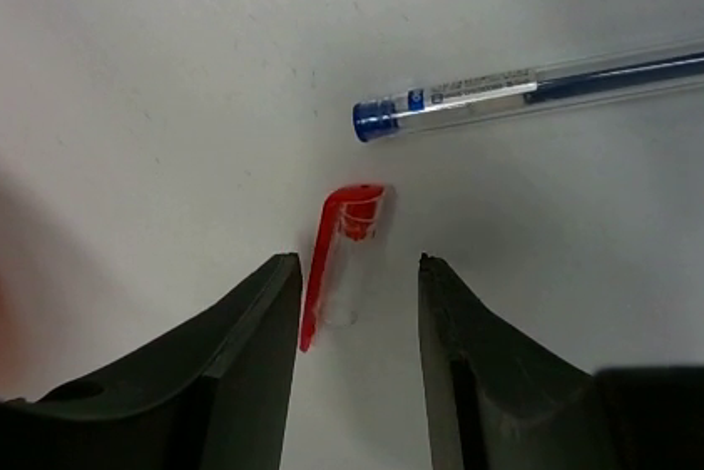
> If the photo were rotated 90 degrees counterclockwise, would the blue pen at (x=629, y=71) appear below or above the small red pen cap at (x=338, y=256)?
Above
> If you covered the half of the photo that does show the blue pen at (x=629, y=71), which half would stay visible, right or left?
Left
